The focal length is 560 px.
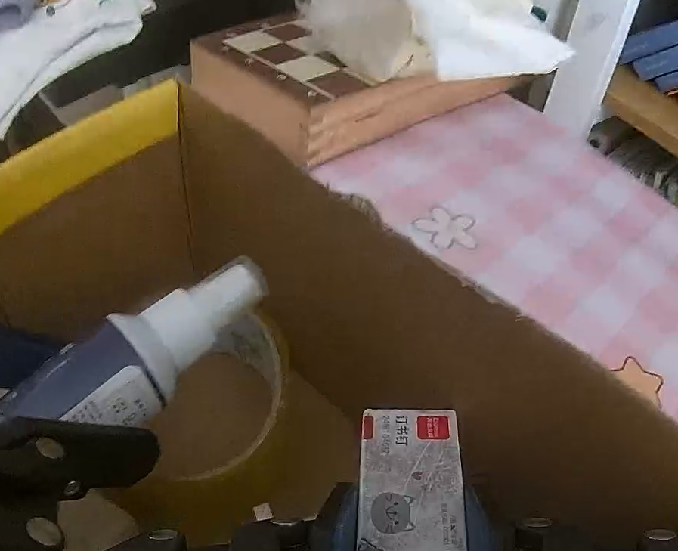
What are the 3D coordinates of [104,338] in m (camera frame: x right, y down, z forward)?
(-0.067, 0.016, 0.150)

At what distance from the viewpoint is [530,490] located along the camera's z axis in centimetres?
15.7

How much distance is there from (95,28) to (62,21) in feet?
0.230

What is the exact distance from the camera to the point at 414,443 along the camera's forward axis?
0.152 m

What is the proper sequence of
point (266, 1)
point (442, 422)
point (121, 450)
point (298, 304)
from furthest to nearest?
point (266, 1)
point (298, 304)
point (442, 422)
point (121, 450)

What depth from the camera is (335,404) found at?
23.5 centimetres

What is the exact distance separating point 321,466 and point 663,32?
0.447 m

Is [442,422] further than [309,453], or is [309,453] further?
[309,453]

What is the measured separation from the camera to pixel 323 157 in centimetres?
36.3

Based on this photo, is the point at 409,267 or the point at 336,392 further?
the point at 336,392

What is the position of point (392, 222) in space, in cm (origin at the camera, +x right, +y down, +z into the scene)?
(3.1, -3.2, 33.3)

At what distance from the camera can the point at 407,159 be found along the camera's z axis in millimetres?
379

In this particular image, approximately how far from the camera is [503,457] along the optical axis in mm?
160

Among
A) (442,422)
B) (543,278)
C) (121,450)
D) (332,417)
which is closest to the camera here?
(121,450)

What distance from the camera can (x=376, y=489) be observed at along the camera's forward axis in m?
0.136

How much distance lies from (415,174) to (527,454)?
0.811ft

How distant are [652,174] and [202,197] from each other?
40.1 cm

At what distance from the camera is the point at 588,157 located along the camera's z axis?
0.405m

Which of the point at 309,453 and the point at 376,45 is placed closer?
the point at 309,453

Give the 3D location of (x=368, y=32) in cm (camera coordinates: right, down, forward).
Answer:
(1.4, -15.0, 32.4)

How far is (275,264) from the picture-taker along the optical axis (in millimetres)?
212

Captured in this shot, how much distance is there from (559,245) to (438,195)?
0.270ft

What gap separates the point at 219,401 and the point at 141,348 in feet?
0.326
